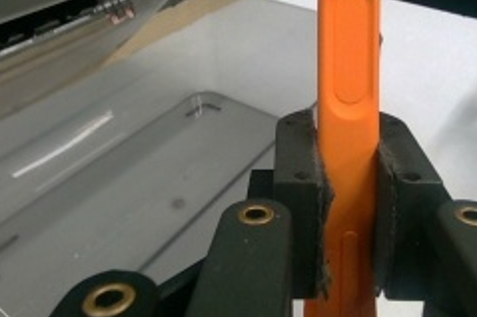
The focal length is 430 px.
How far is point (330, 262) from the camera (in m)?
0.09
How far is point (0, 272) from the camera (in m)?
0.24
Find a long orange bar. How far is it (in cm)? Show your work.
Location: (342, 314)
Edges: (317, 119), (377, 120)
Size in pixels = sqrt((377 - 317)^2 + (120 - 119)^2) = 60 px
Actual size: about 1.2 cm
Depth = focal length * actual size / size in pixels = 430 * 1.2 / 60 = 8.6 cm
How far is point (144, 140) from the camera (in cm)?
33.1
